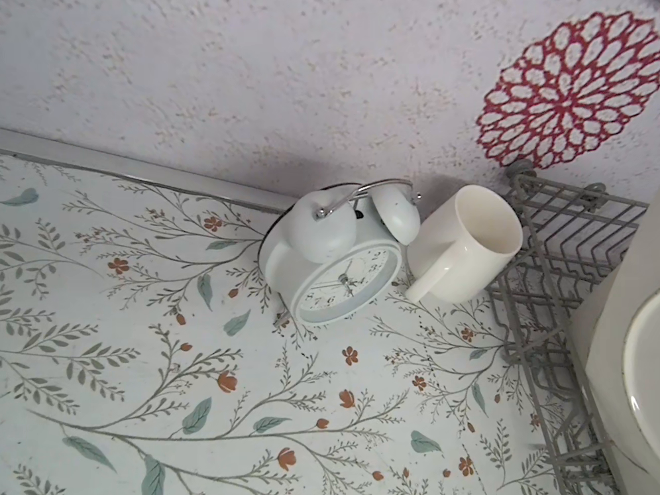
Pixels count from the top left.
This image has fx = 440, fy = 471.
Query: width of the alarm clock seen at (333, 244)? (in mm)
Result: Just about 120 millimeters.
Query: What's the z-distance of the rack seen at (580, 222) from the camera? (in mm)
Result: Close to 548 millimeters.
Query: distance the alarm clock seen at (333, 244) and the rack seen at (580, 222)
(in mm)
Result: 404 millimeters
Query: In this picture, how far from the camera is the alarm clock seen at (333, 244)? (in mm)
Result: 288 millimeters, roughly.
